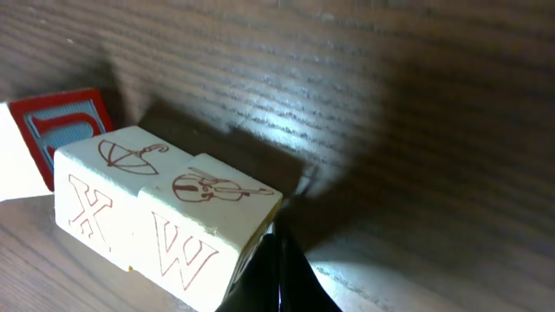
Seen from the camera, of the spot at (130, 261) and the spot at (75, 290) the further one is the spot at (75, 290).
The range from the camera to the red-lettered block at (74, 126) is 9.5 cm.
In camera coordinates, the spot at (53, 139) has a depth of 8.9 cm.
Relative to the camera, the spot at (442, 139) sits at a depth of 6.9 cm.
